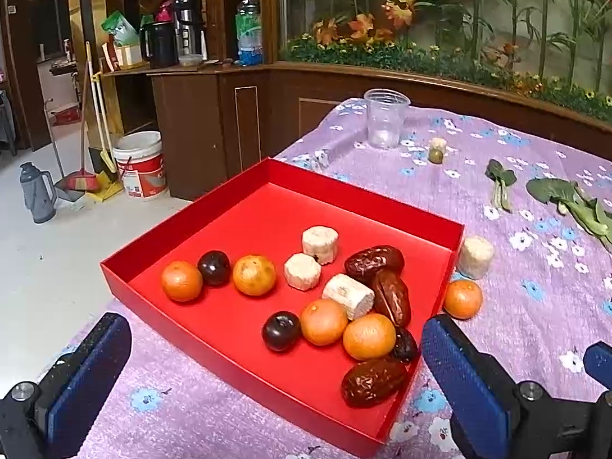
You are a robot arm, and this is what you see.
Where the red tray at pixel (261, 212) is the reference, is the small orange at pixel (463, 298) right or left of it in the photo?
[1] left
[2] right
Answer:
[2]
With the small orange at pixel (463, 298) as the goal, is the required motion of the dark round fruit at pixel (282, 326) to the left or to the right in the image?
[1] right
[2] left
Answer:
[1]
The small orange at pixel (463, 298) stays where it is. Does the red tray at pixel (261, 212) need to move up or down in the image to get there?
[1] up
[2] down
Answer:
[2]
With the dark round fruit at pixel (282, 326) as the destination, does the red tray at pixel (261, 212) travel closer to the camera or farther from the camera?
[1] closer
[2] farther
Answer:
[1]
Does sliding the red tray at pixel (261, 212) across to the small orange at pixel (463, 298) bring it closer to the camera or take it farther from the camera?
[1] farther
[2] closer
Answer:
[2]
